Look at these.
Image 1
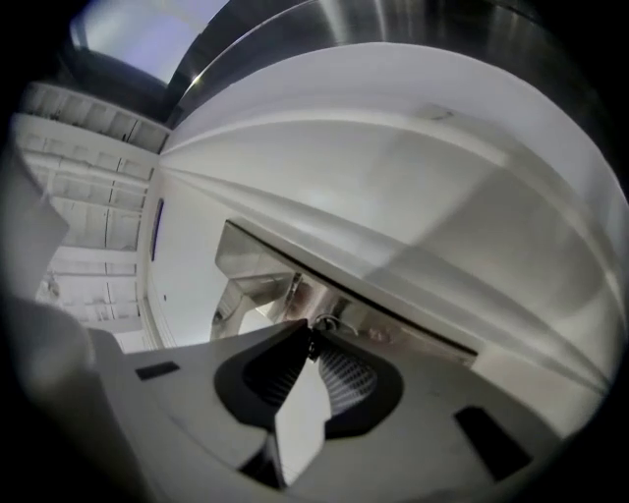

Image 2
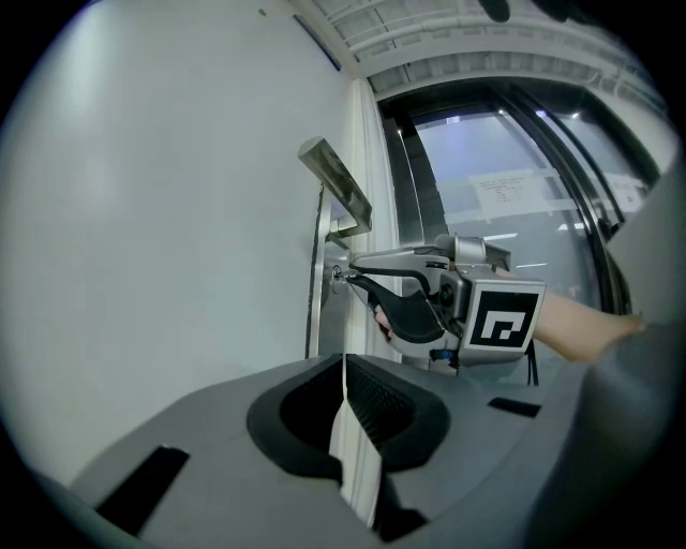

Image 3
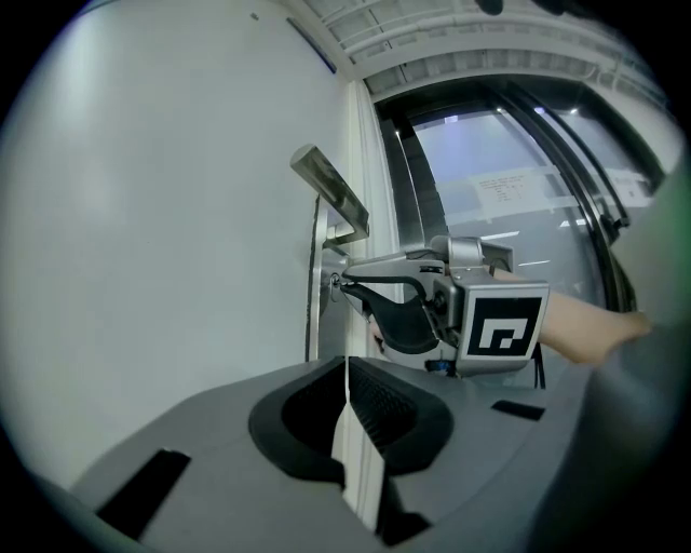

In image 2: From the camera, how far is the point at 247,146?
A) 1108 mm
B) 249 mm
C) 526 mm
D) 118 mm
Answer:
D)
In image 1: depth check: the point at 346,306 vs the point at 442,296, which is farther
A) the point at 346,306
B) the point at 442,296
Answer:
A)
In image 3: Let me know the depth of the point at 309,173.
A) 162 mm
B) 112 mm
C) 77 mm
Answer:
B)
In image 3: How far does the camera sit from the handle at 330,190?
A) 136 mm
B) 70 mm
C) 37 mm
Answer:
A)
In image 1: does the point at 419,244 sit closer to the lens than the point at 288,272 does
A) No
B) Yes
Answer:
B)
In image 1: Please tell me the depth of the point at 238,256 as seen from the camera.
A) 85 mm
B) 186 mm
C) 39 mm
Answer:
B)
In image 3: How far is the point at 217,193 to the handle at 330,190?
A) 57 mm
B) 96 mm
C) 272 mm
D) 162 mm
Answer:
B)
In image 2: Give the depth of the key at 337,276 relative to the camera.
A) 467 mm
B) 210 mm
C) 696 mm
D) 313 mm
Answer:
B)
